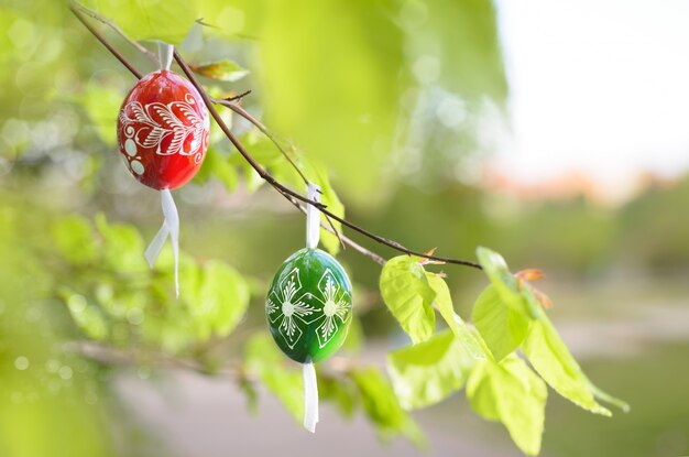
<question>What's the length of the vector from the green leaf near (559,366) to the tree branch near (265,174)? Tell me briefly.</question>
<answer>~161 mm</answer>
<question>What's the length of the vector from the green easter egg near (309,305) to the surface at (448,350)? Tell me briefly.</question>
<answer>~117 mm</answer>
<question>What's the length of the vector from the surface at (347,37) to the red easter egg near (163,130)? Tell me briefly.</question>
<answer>~261 mm</answer>
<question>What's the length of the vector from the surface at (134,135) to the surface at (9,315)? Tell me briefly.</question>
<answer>~238 mm</answer>
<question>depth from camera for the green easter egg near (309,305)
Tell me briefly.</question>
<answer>556 mm.</answer>
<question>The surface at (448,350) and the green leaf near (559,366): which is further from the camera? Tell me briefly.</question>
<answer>It's the surface at (448,350).</answer>
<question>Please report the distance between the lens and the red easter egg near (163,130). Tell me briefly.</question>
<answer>Roughly 533 mm.</answer>
